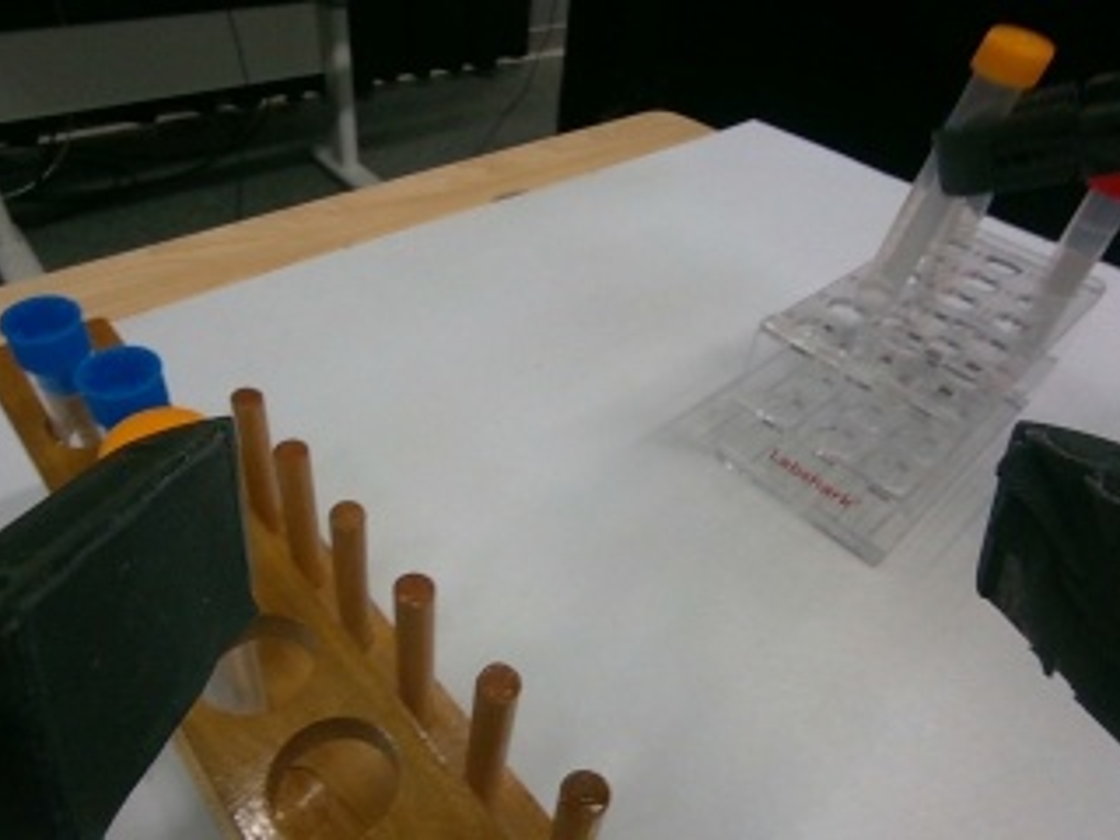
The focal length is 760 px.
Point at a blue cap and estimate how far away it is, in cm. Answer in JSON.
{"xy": [40, 323], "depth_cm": 17.2}
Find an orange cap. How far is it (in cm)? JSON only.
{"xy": [1013, 57], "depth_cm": 23.9}
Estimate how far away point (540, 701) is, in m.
0.241
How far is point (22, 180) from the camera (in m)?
1.651
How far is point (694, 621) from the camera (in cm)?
26.9
